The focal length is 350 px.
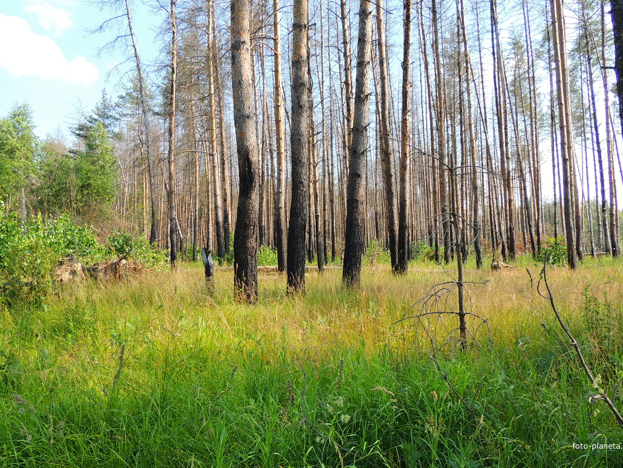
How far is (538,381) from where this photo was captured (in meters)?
2.26

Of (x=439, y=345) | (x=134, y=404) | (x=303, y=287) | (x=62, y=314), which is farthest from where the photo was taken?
(x=303, y=287)

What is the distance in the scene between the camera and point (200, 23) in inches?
520

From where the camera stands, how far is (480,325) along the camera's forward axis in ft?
10.5

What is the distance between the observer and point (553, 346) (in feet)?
8.90

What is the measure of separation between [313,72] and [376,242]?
368 inches

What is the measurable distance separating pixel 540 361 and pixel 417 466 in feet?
4.84

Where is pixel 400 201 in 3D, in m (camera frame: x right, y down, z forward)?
(2.23, -0.82, 8.73)

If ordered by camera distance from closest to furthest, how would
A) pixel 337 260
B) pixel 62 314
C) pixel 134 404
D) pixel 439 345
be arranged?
pixel 134 404 → pixel 439 345 → pixel 62 314 → pixel 337 260

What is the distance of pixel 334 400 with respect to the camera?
1996 mm

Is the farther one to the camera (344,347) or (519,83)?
(519,83)

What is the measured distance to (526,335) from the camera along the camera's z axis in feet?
9.89

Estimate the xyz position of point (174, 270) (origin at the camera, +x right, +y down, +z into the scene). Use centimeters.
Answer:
(-400, 105, 1017)

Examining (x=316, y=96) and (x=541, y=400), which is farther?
(x=316, y=96)

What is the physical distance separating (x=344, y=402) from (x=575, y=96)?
1062 inches

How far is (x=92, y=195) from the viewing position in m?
23.6

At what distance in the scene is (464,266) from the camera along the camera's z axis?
1188 centimetres

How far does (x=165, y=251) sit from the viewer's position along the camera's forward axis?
13.7 metres

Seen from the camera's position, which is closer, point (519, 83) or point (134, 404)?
point (134, 404)

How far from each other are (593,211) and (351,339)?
65337mm

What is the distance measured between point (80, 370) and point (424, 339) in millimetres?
2766

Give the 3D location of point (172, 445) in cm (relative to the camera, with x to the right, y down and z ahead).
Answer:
(-73, 111, 184)

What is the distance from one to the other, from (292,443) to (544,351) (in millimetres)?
2202
